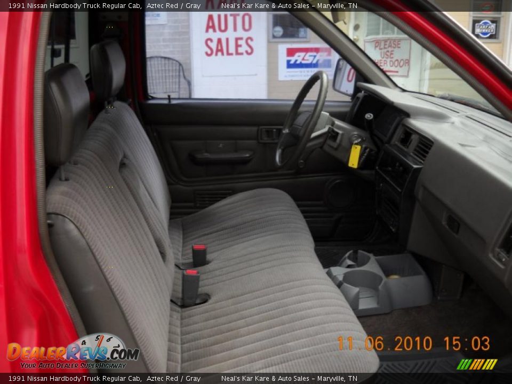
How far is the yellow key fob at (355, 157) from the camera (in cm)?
243.4
